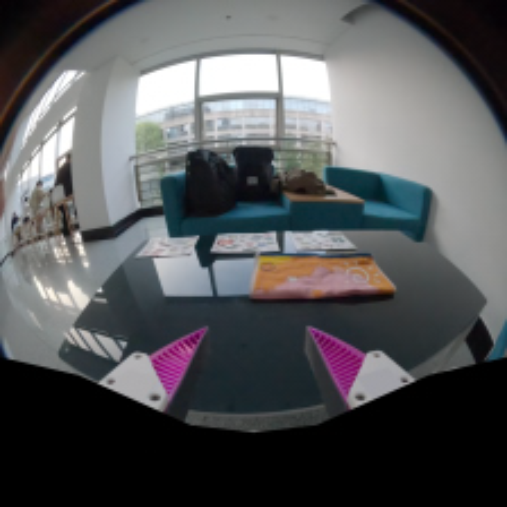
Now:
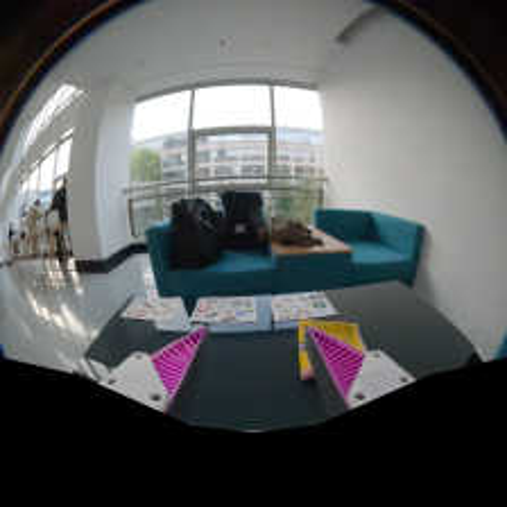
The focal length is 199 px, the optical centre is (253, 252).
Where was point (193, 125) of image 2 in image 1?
[199, 92]
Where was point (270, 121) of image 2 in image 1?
[278, 87]
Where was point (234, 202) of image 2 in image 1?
[245, 156]
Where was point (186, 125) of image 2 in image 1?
[193, 92]
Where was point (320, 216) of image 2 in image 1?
[330, 173]
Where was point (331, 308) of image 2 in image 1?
[349, 244]
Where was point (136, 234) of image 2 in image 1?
[143, 199]
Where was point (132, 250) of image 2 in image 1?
[139, 215]
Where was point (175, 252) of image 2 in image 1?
[189, 201]
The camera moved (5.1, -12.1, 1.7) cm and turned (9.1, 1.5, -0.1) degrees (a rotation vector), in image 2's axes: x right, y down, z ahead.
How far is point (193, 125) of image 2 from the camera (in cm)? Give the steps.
Match in image 1: (199, 92)
Lens distortion: too large to triangulate
Estimated depth ~ 258.6 cm
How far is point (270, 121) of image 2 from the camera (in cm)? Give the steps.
Match in image 1: (278, 87)
Lens distortion: too large to triangulate
Estimated depth ~ 260.5 cm
